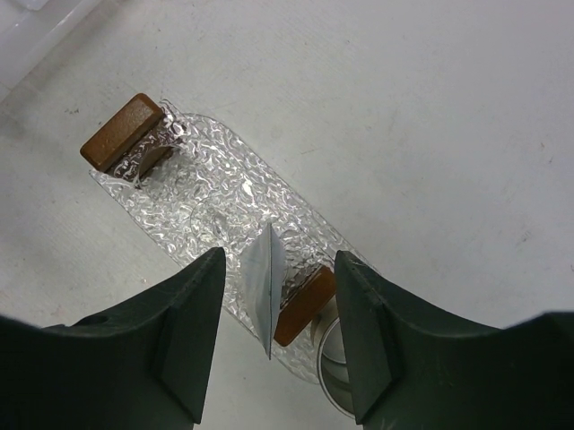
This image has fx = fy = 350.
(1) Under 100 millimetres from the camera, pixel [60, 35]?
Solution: No.
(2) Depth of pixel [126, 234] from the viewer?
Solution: 30.9 centimetres.
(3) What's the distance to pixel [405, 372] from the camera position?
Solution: 6.5 centimetres.
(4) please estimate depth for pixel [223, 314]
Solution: 31.0 centimetres.
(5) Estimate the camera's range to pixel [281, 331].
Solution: 23.1 centimetres.
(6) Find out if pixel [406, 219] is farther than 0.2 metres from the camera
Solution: Yes.
